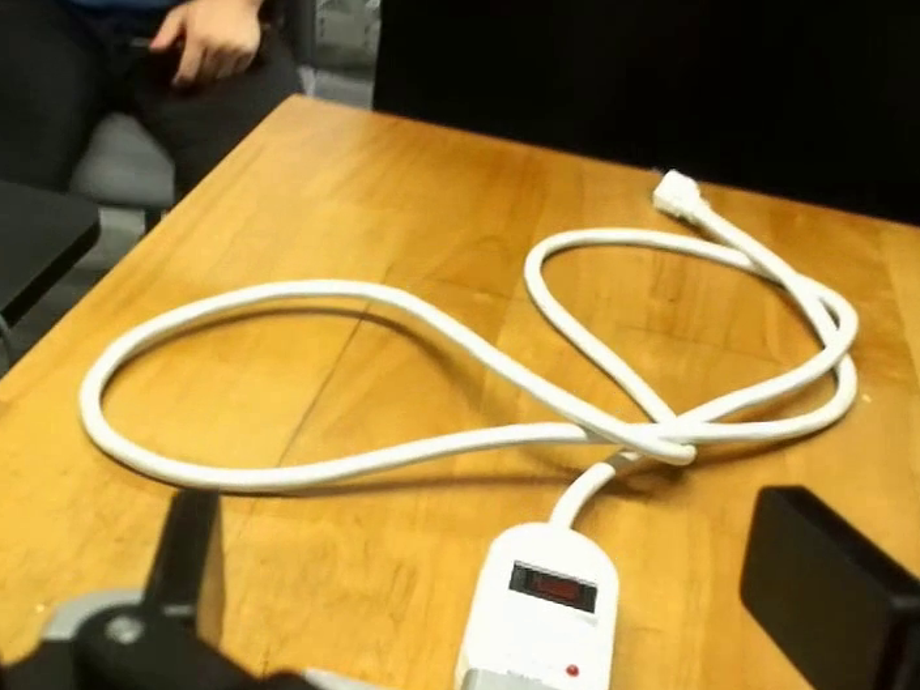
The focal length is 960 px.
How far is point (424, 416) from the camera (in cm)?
47.3
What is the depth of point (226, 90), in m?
1.216
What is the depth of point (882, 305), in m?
0.591
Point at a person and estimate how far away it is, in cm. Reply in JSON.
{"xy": [214, 41], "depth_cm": 115.4}
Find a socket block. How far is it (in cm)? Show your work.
Pixel: (540, 614)
Opposite edges: (471, 603), (618, 603)
Apparent size = 618 - 471 = 147 px
True size ≈ 5.3 cm
Depth = focal length * true size / apparent size = 960 * 5.3 / 147 = 34.6 cm
